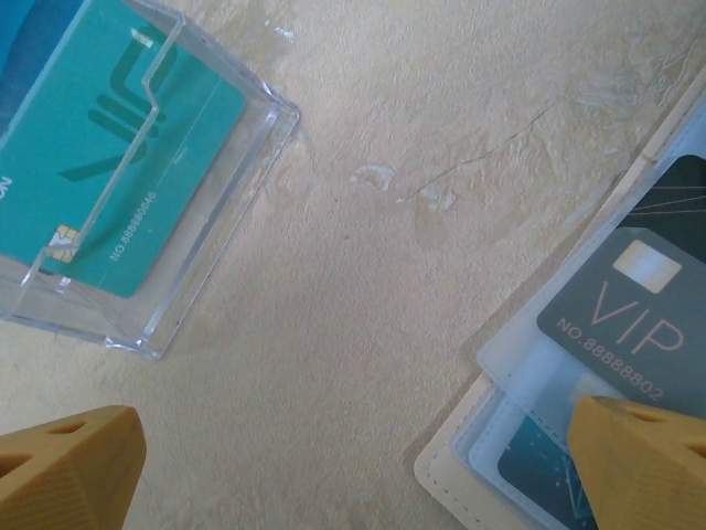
Which way the black VIP credit card at (629, 315) moves to reach the teal-blue card at (74, 126), left or right in the image: left.
The answer for where the teal-blue card at (74, 126) is vertically in the image relative to the black VIP credit card at (629, 315) is up.
